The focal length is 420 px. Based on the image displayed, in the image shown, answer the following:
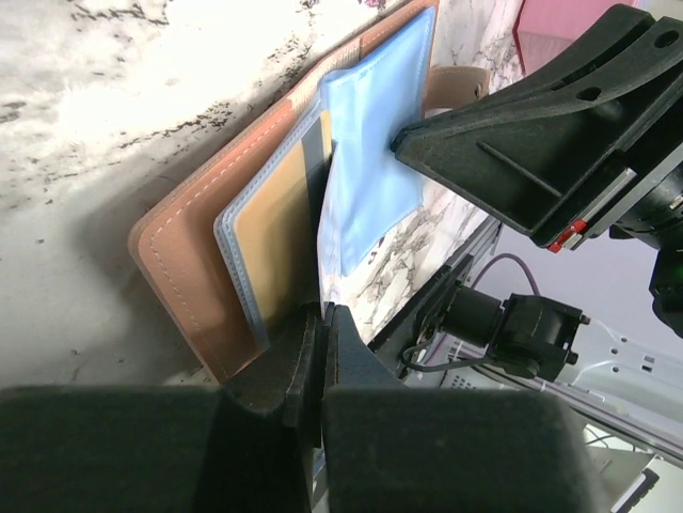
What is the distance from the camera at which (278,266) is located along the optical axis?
12.6 centimetres

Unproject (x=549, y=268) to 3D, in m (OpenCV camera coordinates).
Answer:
(0.362, 0.012, 0.738)

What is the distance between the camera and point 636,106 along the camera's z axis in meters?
0.174

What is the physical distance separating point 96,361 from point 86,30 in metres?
0.072

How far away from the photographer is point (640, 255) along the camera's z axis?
2.179ft

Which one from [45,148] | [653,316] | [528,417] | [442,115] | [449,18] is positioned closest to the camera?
[528,417]

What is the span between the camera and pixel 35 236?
77 millimetres

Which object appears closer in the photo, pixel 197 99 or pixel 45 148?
pixel 45 148

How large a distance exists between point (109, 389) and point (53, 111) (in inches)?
2.39

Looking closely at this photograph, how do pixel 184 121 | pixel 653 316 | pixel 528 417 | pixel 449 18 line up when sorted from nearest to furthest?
pixel 528 417 < pixel 184 121 < pixel 449 18 < pixel 653 316

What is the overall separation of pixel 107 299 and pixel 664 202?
0.246 m

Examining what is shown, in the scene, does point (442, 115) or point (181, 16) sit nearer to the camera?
point (181, 16)

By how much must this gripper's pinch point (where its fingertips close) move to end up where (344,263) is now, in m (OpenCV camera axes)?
(0.006, -0.018, 0.038)

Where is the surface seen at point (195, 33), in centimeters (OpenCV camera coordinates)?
(-3.2, -4.9, 8.9)

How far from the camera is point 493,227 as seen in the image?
69.1 cm

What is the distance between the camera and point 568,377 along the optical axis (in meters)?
0.424

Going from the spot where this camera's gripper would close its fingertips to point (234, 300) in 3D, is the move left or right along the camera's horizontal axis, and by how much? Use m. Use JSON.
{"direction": "left", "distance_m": 0.025}

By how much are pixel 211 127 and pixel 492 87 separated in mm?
300

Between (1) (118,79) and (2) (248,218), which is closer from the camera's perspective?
(1) (118,79)

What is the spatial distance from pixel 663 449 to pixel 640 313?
9.00 inches

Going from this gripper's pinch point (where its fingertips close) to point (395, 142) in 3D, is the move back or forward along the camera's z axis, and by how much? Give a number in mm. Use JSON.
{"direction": "forward", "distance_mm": 33}

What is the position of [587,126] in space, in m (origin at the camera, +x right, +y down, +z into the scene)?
(0.106, -0.059, 0.182)

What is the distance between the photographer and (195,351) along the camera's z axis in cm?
11.1

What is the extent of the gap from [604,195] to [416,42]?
106 millimetres

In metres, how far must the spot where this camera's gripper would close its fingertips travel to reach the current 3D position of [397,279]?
0.166

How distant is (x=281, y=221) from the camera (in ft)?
0.393

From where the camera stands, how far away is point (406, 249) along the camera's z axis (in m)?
0.298
